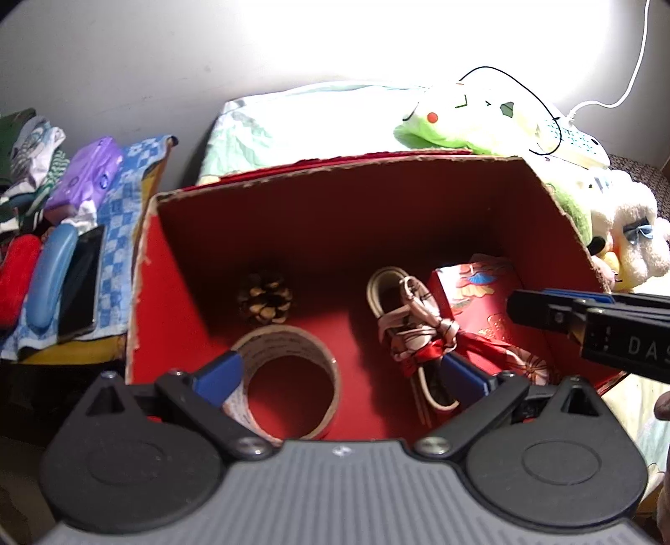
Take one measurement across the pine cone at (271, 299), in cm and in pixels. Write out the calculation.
Actual size: about 4.6 cm
Endpoints: (238, 296), (291, 302)
Size in the image = sqrt((291 - 238)^2 + (302 - 296)^2) = 53 px
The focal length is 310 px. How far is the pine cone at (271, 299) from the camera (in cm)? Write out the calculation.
Distance = focal length * actual size / size in the image = 310 * 4.6 / 53 = 26.9 cm
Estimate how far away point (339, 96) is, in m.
0.500
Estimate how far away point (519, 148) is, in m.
0.374
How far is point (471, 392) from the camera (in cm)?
10.5
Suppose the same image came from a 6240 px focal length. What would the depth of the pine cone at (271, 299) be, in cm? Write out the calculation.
Distance = focal length * actual size / size in the image = 6240 * 4.6 / 53 = 541.6 cm
